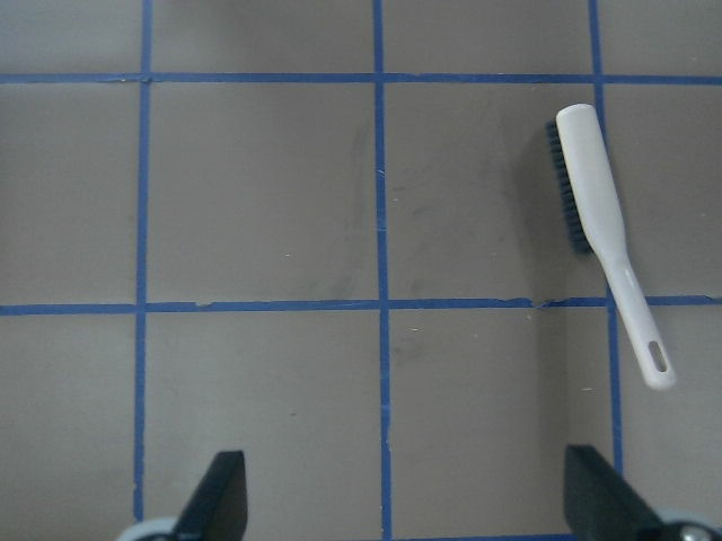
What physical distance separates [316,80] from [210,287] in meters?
0.24

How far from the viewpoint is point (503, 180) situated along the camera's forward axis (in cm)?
54.9

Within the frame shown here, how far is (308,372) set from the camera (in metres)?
0.53

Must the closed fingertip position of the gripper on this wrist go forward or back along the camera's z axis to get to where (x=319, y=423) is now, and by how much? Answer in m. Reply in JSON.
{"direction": "forward", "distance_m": 0.366}

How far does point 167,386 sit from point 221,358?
0.06 m

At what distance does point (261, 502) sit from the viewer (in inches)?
20.40

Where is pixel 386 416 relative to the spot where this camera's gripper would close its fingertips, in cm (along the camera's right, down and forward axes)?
(0.8, 9.1, 36.9)

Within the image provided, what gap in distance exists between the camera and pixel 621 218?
0.50m

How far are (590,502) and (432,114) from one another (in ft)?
1.56

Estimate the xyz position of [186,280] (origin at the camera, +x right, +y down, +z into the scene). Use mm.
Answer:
(-184, 13, 530)

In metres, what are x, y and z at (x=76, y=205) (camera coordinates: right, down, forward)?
(-0.297, -0.063, 0.531)

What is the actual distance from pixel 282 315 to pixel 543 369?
27.3 cm

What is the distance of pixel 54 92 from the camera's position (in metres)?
0.54

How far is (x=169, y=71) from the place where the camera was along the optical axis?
54.4cm

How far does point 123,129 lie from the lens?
53.8 centimetres

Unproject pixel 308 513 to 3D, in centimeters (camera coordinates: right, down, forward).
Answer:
(-5.9, 24.6, 51.9)

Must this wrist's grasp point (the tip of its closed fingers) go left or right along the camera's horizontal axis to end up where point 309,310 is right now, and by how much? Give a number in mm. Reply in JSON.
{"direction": "left", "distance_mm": 70}

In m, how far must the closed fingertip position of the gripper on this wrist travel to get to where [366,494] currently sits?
0.40

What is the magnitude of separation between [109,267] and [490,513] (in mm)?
458

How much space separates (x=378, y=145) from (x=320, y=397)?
26.6cm

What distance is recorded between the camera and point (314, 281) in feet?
1.75

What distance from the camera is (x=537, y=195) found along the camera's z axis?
1.801 feet
